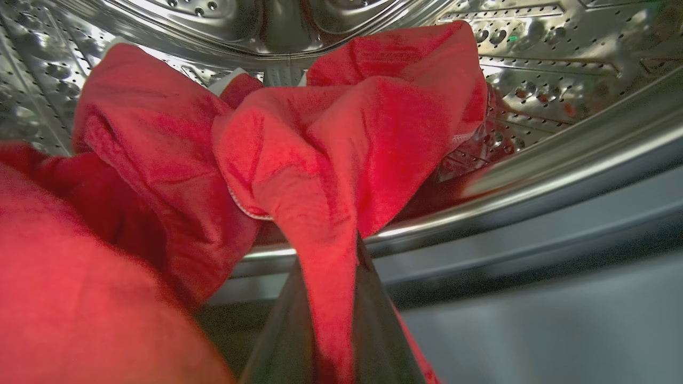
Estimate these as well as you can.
(1) From the camera, how far is the point at [52, 133]? Use centimetres.
Solution: 19.2 cm.
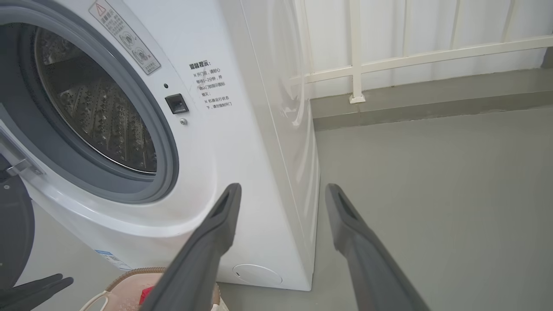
(2) From the camera, how far is the white railing seen at [358, 65]? Use centimetres.
Solution: 85.9 cm.
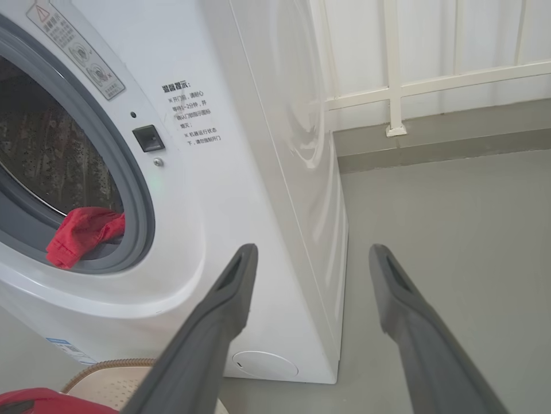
(3) From the camera, how far is the white railing seen at [396, 75]? Use centimetres.
Solution: 82.5 cm.
